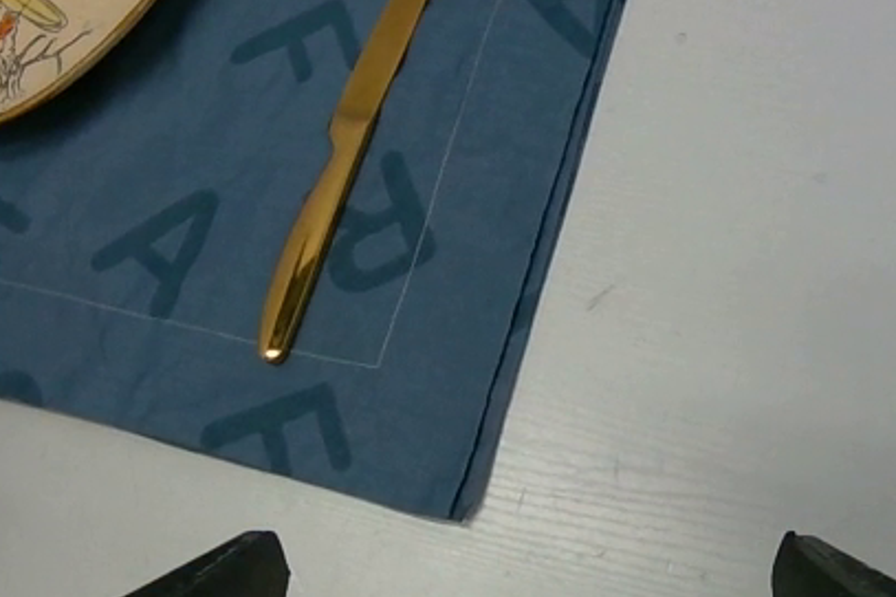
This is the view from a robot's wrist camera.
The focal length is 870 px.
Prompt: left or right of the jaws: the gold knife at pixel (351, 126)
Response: left

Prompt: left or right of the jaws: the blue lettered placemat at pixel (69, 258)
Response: left

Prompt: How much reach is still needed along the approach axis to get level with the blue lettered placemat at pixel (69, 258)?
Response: 21.8 cm

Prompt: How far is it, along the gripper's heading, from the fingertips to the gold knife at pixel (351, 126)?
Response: 25.4 cm

